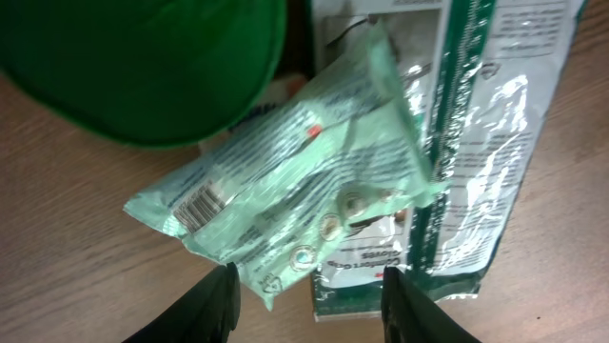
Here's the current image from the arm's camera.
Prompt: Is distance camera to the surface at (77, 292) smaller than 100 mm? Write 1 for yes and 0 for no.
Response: 0

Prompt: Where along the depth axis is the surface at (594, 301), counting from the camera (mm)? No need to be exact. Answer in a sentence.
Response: The depth of the surface at (594, 301) is 284 mm.

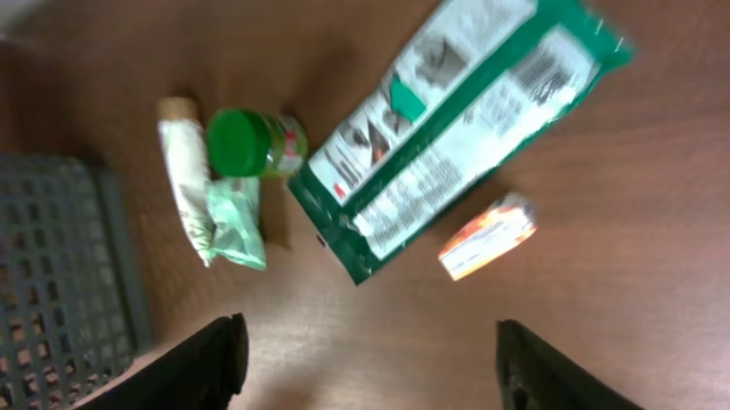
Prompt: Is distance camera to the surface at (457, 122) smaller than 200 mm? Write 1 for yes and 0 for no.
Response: 0

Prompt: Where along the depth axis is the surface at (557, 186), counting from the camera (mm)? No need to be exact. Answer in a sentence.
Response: The depth of the surface at (557, 186) is 295 mm.

